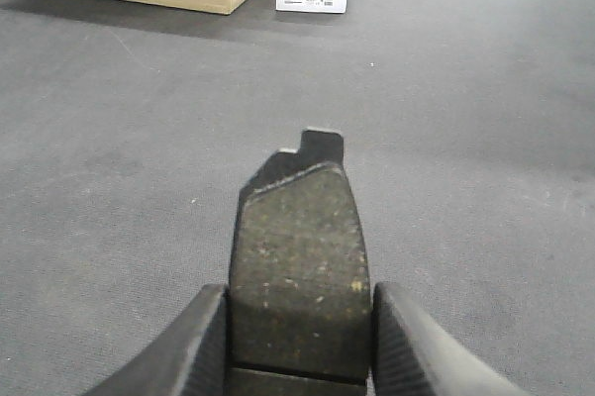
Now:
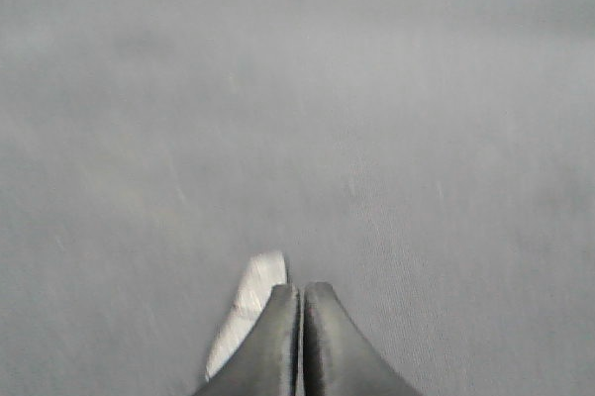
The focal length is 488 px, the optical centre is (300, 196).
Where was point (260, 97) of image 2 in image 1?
[218, 211]
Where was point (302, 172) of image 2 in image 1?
hidden
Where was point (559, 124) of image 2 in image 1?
[487, 247]
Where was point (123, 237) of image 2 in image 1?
[71, 352]
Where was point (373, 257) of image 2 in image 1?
hidden
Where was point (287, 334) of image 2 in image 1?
on the gripper
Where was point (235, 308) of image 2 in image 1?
out of view
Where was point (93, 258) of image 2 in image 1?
[39, 375]
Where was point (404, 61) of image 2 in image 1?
[351, 182]
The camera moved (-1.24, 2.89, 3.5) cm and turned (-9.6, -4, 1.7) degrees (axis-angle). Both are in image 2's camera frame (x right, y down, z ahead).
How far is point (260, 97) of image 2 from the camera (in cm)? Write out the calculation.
In image 1: (218, 211)
Lens distortion: small
Without the rotation = (218, 211) rotated by (9.6, 4, -1.7) degrees = (251, 131)
Shift in y = 131 − 97 = 34 px
Pixels from centre = 131 − 196 = -65 px
Depth = (focal length × move down − pixels from centre × move ahead) / shift = (488 × 2.89 − (-65) × 3.5) / 34 = (1410.32 − (-227.5)) / 34 = 1637.82 / 34 = 48.2 cm
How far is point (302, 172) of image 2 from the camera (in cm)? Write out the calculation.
In image 1: hidden, so can't triangulate
Depth by eye ≈ 42.1 cm
